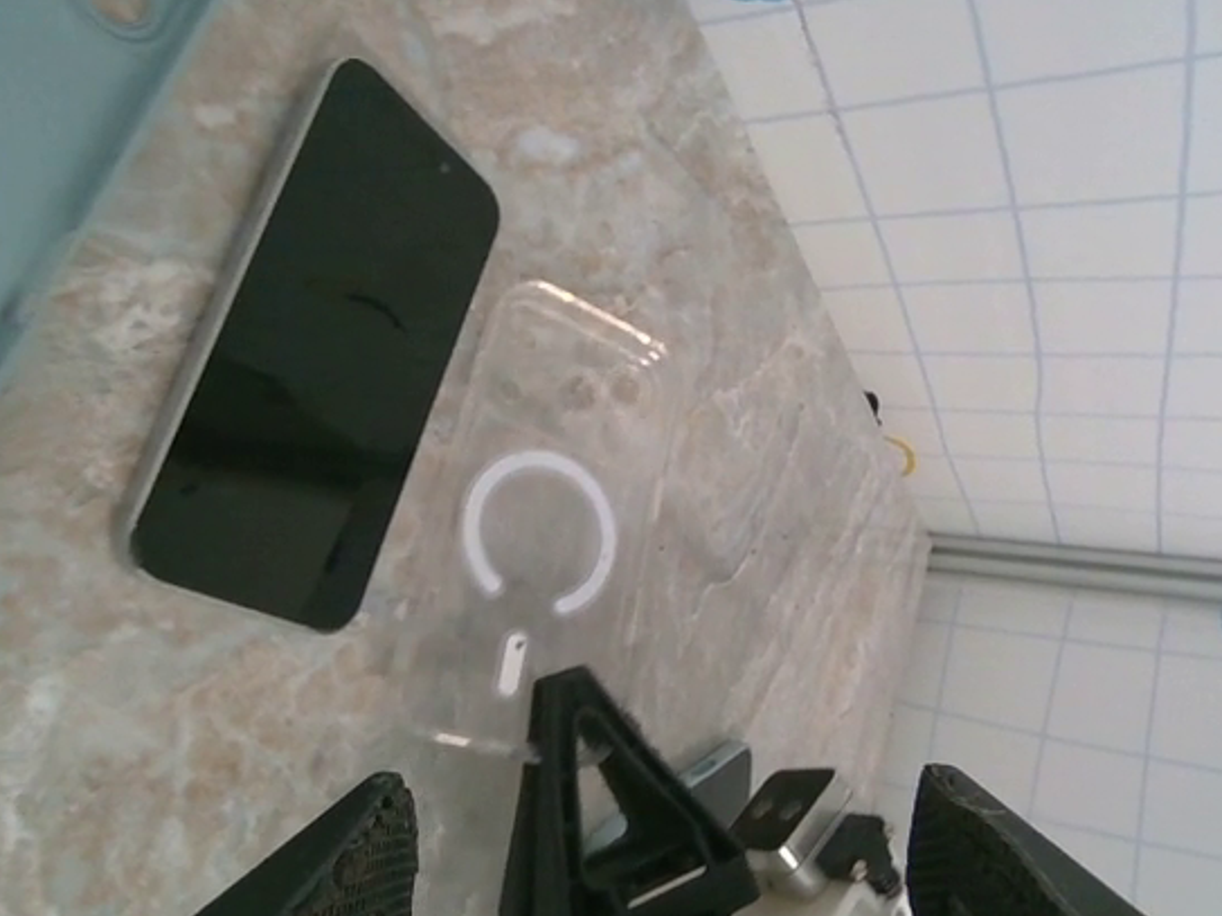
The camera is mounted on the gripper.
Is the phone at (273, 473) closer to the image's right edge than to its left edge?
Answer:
no
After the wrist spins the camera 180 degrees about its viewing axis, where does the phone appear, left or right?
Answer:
right
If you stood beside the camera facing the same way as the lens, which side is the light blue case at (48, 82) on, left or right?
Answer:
left
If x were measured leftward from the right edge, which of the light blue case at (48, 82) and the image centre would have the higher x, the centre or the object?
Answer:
the object
